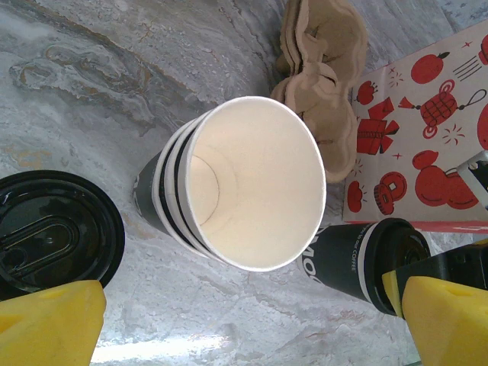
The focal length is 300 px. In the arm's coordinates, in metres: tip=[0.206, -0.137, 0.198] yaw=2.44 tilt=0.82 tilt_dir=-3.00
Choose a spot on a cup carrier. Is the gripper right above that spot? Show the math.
Cup carrier: at (320, 69)
Spot straight below the gripper: (120, 250)
Offset right in the image ≈ 0.173 m
Offset up in the image ≈ 0.181 m
Image right, in the arm's axes = (cos(yaw), sin(yaw)) = (cos(2.44), sin(2.44)) = (-0.764, 0.645)
Image up, in the arm's axes = (-sin(yaw), cos(yaw)) = (-0.645, -0.764)
Move = offset right × image right + offset up × image up = 0.173 × (-0.764, 0.645) + 0.181 × (-0.645, -0.764) = (-0.249, -0.027) m
Goal = tip + move = (0.206, -0.137) + (-0.249, -0.027) = (-0.043, -0.164) m
Distance to move = √((-0.249)² + (-0.027)²) = 0.250 m
Lined up (within 0.02 m)? 0.250 ≥ 0.02, so no
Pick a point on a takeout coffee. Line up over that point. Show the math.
Takeout coffee: at (358, 259)
Spot straight below the gripper: (120, 250)
Offset right in the image ≈ 0.184 m
Offset up in the image ≈ -0.011 m
Image right, in the arm's axes = (cos(yaw), sin(yaw)) = (cos(2.44), sin(2.44)) = (-0.764, 0.645)
Image up, in the arm's axes = (-sin(yaw), cos(yaw)) = (-0.645, -0.764)
Move = offset right × image right + offset up × image up = 0.184 × (-0.764, 0.645) + (-0.011) × (-0.645, -0.764) = (-0.133, 0.127) m
Goal = tip + move = (0.206, -0.137) + (-0.133, 0.127) = (0.073, -0.010) m
Distance to move = √((-0.133)² + 0.127²) = 0.184 m
Already lined up (within 0.02 m)? 0.184 ≥ 0.02, so no
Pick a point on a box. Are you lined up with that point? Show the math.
Box: at (427, 130)
Spot straight below the gripper: (120, 250)
Offset right in the image ≈ 0.283 m
Offset up in the image ≈ 0.122 m
Image right, in the arm's axes = (cos(yaw), sin(yaw)) = (cos(2.44), sin(2.44)) = (-0.764, 0.645)
Image up, in the arm's axes = (-sin(yaw), cos(yaw)) = (-0.645, -0.764)
Move = offset right × image right + offset up × image up = 0.283 × (-0.764, 0.645) + 0.122 × (-0.645, -0.764) = (-0.295, 0.089) m
Goal = tip + move = (0.206, -0.137) + (-0.295, 0.089) = (-0.089, -0.048) m
Distance to move = √((-0.295)² + 0.089²) = 0.308 m
Lined up (within 0.02 m)? 0.308 ≥ 0.02, so no
